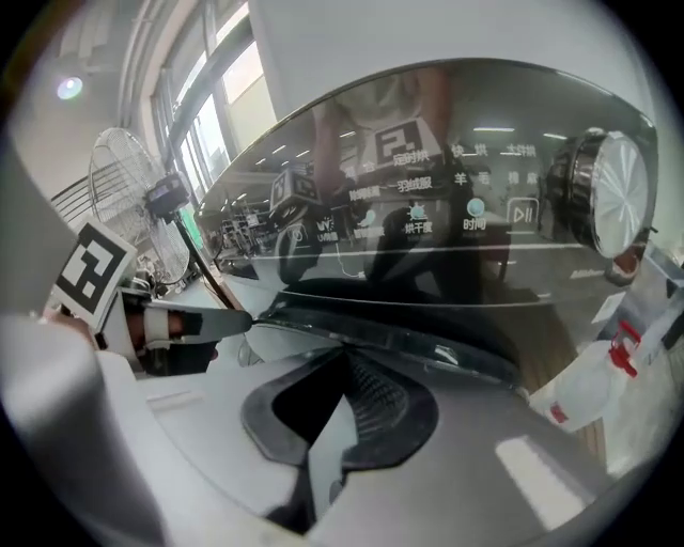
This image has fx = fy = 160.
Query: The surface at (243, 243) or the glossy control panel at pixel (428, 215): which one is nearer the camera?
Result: the glossy control panel at pixel (428, 215)
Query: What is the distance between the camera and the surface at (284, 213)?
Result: 11.8 cm
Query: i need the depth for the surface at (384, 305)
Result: 12.3 cm
